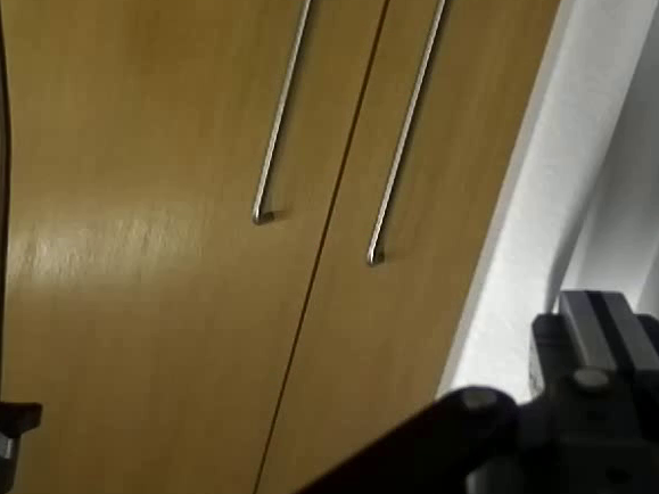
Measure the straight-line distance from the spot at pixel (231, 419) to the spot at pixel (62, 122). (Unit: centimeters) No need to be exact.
My estimate is 61 cm.
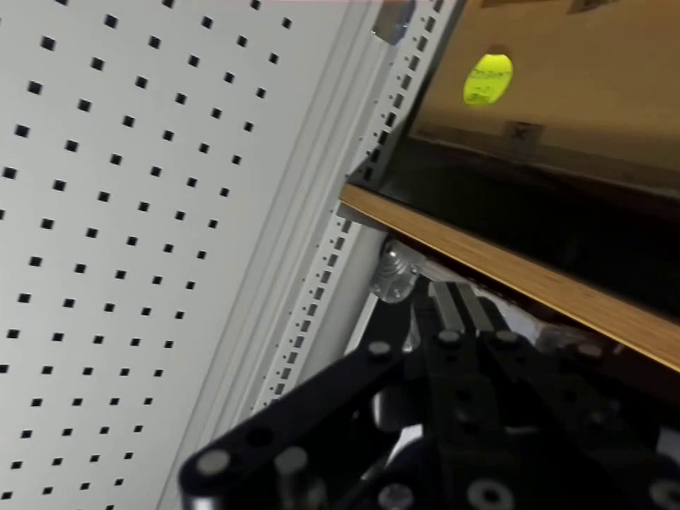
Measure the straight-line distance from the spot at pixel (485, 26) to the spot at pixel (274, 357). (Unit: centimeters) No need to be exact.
My estimate is 49 cm.
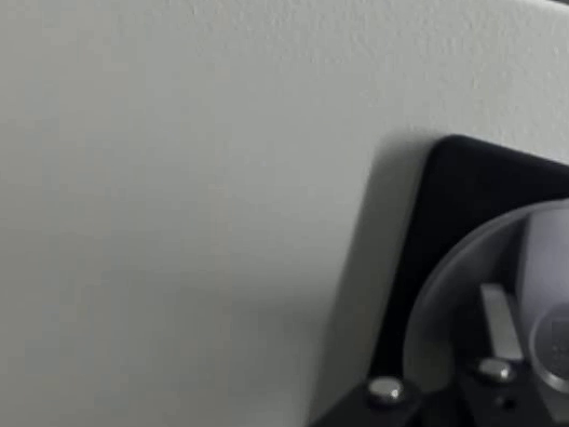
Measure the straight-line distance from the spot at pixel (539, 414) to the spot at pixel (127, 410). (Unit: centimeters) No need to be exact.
My estimate is 12 cm.
